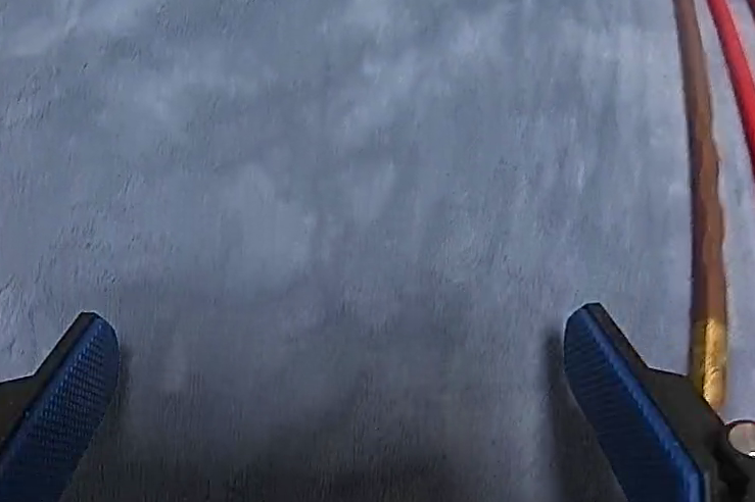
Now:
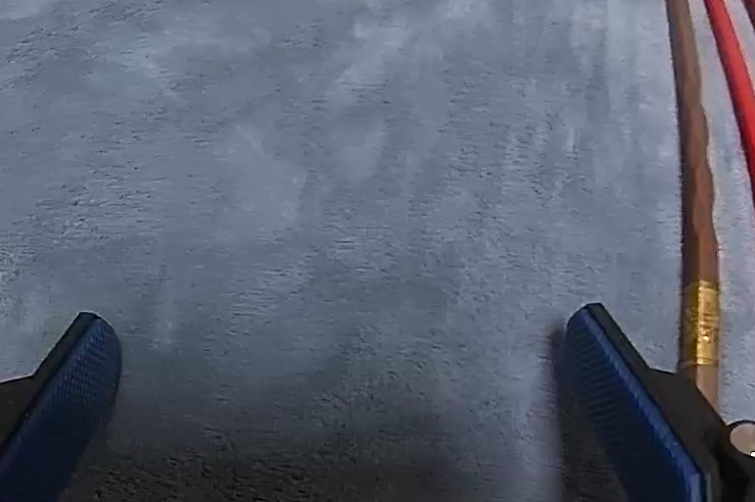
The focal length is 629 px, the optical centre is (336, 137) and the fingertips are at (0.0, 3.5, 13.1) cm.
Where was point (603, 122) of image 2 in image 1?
[613, 159]
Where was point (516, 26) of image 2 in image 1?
[525, 60]
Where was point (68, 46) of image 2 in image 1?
[77, 84]
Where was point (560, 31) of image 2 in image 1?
[570, 64]
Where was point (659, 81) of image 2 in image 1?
[669, 113]
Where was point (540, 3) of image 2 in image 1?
[550, 36]
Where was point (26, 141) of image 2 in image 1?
[36, 181]
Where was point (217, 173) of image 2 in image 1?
[226, 217]
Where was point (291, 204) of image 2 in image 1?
[301, 247]
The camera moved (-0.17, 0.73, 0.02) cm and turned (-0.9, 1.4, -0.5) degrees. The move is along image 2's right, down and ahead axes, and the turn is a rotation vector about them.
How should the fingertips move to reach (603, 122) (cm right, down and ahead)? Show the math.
Match in image 1: (613, 159)
Lens distortion: too large to triangulate
Depth by eye ≈ 14.9 cm
Right of the camera ≈ 6.8 cm
Down from the camera ≈ -0.4 cm
From the fingertips = (right, down, depth) − fingertips = (6.8, -0.4, 14.9) − (0.0, 3.5, 13.1) = (6.8, -3.9, 1.8) cm
Between the fingers? no
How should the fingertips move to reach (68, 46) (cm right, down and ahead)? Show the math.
Match in image 1: (77, 84)
Lens distortion: too large to triangulate
Depth by eye ≈ 16.0 cm
Right of the camera ≈ -7.3 cm
Down from the camera ≈ -2.5 cm
From the fingertips = (right, down, depth) − fingertips = (-7.3, -2.5, 16.0) − (0.0, 3.5, 13.1) = (-7.3, -6.0, 2.9) cm
Between the fingers? no
